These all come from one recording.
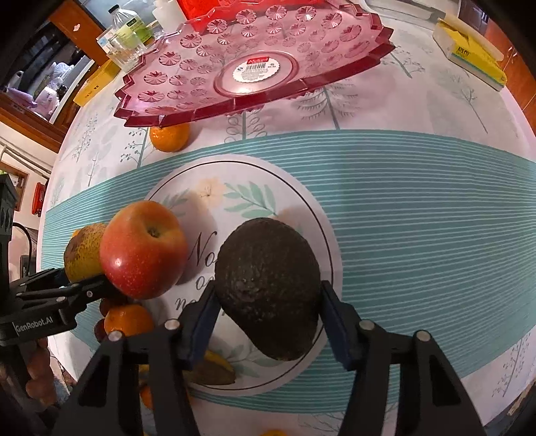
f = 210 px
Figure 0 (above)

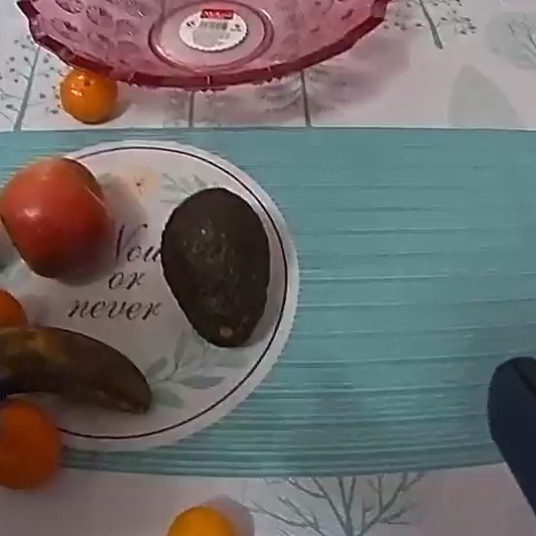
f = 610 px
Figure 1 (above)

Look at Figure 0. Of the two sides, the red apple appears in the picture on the left.
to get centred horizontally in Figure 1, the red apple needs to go right.
